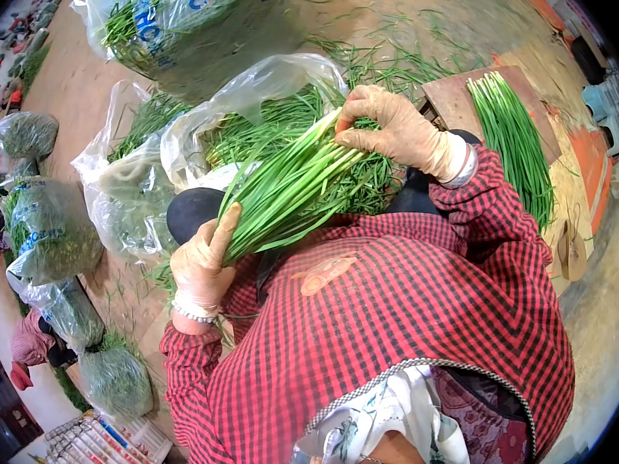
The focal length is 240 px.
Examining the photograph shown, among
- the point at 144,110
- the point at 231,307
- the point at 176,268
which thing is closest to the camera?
the point at 176,268

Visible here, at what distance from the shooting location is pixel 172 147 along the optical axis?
1.856 ft

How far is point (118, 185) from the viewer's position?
537 mm

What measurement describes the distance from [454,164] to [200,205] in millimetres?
410

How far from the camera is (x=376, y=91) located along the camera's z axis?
0.752ft

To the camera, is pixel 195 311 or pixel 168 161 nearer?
pixel 195 311

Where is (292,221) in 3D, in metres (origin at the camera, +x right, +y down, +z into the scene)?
(-0.023, -0.015, 0.316)

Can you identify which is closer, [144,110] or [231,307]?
[231,307]

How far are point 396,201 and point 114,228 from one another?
72.0 centimetres

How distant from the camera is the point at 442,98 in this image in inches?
16.74

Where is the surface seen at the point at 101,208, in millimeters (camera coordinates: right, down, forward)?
(-569, -67, 463)

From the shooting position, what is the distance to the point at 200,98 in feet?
2.221

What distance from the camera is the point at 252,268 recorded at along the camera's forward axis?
41.8 cm

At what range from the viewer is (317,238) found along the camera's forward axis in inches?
16.04

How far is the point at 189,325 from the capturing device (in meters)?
0.282

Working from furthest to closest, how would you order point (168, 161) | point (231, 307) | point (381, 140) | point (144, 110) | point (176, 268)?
1. point (144, 110)
2. point (168, 161)
3. point (231, 307)
4. point (176, 268)
5. point (381, 140)

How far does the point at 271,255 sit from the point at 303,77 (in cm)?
61.4

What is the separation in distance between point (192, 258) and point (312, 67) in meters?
0.664

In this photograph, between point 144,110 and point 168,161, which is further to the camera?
point 144,110

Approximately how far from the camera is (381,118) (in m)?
0.221

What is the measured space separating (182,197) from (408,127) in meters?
0.402

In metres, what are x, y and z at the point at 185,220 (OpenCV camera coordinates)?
(-0.226, -0.021, 0.391)

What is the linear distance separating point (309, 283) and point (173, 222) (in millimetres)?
292
